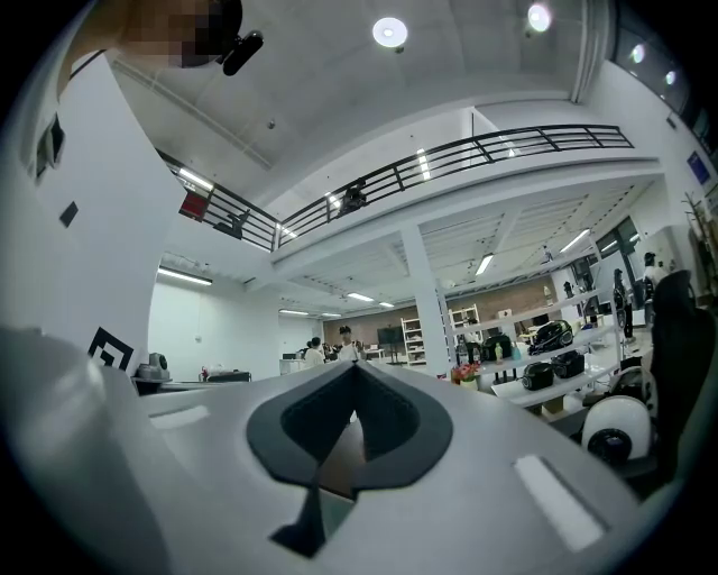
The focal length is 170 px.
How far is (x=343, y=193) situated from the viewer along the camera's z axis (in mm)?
2661

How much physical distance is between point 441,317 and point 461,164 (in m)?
2.104

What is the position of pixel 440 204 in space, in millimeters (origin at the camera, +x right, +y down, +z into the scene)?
(859, -832, 1589)

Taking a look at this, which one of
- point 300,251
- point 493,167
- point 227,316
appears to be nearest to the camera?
point 493,167

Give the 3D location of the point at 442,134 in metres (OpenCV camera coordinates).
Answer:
(2.073, -3.700, 3.112)

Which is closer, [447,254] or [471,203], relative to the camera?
[471,203]

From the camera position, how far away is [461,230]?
2257mm

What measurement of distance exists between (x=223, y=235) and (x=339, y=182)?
3.959 m

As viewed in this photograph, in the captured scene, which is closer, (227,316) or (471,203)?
(471,203)

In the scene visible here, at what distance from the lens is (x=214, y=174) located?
3182 mm

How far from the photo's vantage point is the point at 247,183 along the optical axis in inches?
140.34

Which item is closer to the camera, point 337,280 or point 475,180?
point 475,180

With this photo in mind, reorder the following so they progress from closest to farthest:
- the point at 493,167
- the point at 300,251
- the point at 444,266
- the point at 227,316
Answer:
the point at 493,167 → the point at 300,251 → the point at 227,316 → the point at 444,266

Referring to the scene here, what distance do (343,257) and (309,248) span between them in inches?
21.35

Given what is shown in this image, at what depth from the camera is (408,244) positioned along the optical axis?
5.614 feet

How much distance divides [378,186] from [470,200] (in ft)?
4.657

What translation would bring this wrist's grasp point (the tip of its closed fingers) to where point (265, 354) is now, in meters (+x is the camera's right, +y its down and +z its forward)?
(-2.077, 1.517, 3.257)

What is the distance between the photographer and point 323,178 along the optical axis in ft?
14.995

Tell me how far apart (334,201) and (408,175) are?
1.228 metres

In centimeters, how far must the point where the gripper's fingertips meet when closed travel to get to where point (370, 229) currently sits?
194.8

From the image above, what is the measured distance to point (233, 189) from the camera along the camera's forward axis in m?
3.646

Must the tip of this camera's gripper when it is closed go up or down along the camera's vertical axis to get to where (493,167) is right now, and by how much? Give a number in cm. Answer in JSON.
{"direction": "up", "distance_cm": 126.6}

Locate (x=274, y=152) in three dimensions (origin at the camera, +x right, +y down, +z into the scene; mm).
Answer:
(-1869, -2932, 2978)

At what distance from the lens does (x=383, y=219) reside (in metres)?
1.871

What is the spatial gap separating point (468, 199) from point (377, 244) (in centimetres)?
111.8

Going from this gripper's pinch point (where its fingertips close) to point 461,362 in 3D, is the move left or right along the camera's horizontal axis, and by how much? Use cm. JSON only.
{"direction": "right", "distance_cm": 96.9}

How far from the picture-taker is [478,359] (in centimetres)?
129.4
